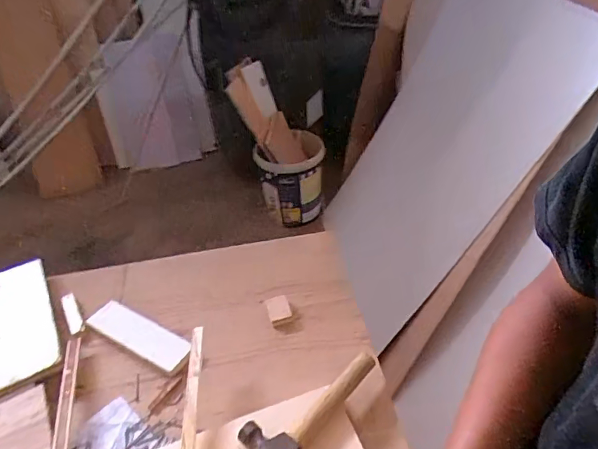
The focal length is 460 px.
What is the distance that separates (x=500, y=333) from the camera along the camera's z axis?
1.442 feet

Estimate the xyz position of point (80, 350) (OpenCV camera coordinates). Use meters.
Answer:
(-0.365, 0.210, 0.777)

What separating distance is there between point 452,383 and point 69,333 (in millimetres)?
1026

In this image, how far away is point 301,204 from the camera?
2114 mm

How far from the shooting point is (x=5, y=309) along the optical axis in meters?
0.815

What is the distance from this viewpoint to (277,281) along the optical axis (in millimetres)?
868

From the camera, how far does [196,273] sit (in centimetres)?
89.6

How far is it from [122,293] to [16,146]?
4.913 ft

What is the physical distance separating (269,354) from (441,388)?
78.0 cm

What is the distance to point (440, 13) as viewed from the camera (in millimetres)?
900

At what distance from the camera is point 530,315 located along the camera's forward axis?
0.430m

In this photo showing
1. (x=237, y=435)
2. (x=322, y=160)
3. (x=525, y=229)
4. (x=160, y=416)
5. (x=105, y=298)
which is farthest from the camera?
(x=322, y=160)

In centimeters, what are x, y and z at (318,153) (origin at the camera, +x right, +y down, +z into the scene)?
(8.5, -30.9, 200.2)

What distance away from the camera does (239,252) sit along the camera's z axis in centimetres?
94.9

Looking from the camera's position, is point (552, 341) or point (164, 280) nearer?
point (552, 341)

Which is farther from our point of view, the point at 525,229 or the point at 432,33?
the point at 525,229

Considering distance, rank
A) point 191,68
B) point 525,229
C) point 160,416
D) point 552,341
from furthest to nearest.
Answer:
point 191,68, point 525,229, point 160,416, point 552,341

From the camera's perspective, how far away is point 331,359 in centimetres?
75.2

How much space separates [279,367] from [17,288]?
19.66 inches

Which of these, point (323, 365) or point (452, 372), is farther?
point (452, 372)

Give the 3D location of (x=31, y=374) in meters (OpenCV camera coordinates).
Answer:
(-0.406, 0.227, 0.709)

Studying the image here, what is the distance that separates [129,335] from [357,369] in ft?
1.291

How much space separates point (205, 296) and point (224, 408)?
21.8cm
